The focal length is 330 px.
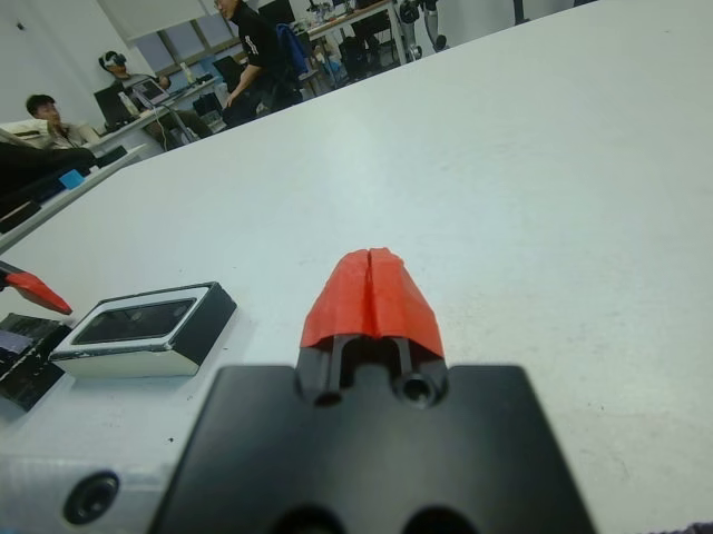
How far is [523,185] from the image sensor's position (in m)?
0.192

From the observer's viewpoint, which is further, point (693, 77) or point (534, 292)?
point (693, 77)

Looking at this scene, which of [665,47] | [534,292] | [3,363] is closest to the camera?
[534,292]

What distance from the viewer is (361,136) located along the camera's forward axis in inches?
14.10

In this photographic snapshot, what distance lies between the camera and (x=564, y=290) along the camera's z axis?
5.04 inches

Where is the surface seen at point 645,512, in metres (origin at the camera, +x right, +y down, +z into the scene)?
(0.064, 0.052, 0.075)

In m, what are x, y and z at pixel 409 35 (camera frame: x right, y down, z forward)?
(0.318, -1.913, 2.495)

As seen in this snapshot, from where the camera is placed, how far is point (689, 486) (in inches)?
2.94

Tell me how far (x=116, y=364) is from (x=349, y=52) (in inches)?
146.12

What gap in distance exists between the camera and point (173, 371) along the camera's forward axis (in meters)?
0.172

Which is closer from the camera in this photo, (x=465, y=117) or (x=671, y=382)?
(x=671, y=382)

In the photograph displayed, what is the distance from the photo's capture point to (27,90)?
216.3 centimetres

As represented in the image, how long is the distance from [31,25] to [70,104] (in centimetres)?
56.4

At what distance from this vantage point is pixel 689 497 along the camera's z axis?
0.073 metres

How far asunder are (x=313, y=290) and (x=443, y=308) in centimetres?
7.7

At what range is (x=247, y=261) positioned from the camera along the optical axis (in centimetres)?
24.2

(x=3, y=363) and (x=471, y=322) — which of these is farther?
(x=3, y=363)

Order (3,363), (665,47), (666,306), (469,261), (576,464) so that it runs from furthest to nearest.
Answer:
(665,47), (3,363), (469,261), (666,306), (576,464)

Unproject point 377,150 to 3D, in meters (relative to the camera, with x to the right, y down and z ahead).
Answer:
(0.009, -0.129, 0.312)

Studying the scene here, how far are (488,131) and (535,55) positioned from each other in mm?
177

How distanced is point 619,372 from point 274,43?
8.469 ft

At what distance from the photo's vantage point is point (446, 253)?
17.0 centimetres

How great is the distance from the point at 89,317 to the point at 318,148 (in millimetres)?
274
